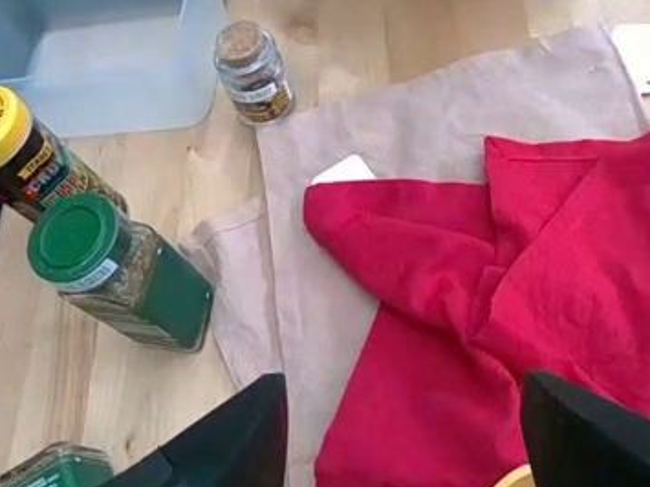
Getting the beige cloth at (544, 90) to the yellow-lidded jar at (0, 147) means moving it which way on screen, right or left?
left
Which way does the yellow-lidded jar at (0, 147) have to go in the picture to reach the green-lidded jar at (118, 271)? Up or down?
down
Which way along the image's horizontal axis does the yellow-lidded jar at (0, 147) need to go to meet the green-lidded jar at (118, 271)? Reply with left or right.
right
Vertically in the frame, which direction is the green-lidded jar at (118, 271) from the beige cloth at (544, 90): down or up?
down
